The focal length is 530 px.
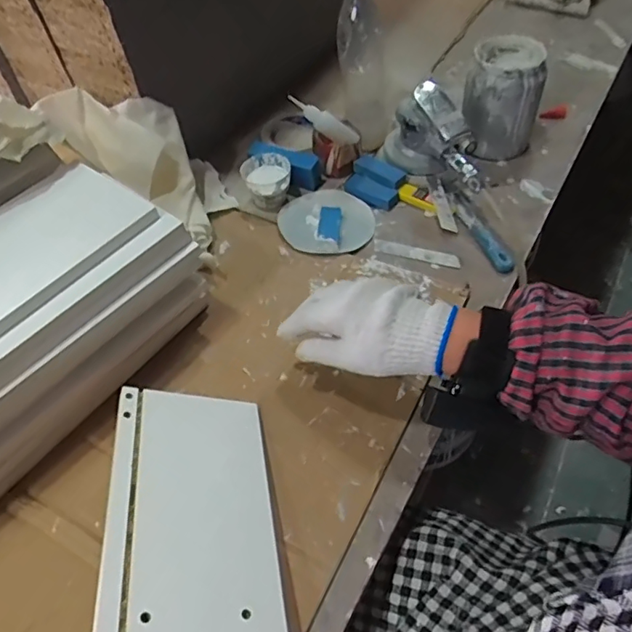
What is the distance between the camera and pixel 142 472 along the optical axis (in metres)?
0.394

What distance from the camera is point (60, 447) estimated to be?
492 mm

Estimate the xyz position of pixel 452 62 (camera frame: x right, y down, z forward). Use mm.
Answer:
(230, -428, 890)

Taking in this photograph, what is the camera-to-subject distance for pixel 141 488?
38.3 centimetres

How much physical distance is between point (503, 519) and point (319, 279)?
3.359ft

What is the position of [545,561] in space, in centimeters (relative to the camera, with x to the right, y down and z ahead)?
(19.4, 20.8, 44.6)

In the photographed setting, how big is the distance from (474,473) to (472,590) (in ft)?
3.159

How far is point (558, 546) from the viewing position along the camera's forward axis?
1.512 ft

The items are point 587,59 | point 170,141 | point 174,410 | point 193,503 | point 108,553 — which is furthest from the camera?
point 587,59

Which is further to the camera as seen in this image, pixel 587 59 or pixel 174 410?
pixel 587 59

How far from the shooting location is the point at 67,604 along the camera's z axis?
403 millimetres

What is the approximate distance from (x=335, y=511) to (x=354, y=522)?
1.7 centimetres

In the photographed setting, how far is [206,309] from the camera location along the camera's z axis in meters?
0.577

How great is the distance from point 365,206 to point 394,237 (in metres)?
0.066

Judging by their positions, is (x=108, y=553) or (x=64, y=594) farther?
(x=64, y=594)

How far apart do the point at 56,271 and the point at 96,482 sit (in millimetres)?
193

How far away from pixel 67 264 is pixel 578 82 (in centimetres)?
80.0

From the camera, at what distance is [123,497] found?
14.71 inches

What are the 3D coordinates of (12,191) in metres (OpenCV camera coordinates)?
(-0.303, -0.124, 0.526)

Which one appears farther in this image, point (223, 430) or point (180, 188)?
point (180, 188)

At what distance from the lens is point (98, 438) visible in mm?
488

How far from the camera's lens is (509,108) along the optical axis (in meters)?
0.654

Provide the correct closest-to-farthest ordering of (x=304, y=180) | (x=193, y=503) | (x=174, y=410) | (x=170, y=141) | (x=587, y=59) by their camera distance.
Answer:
(x=193, y=503) < (x=174, y=410) < (x=170, y=141) < (x=304, y=180) < (x=587, y=59)
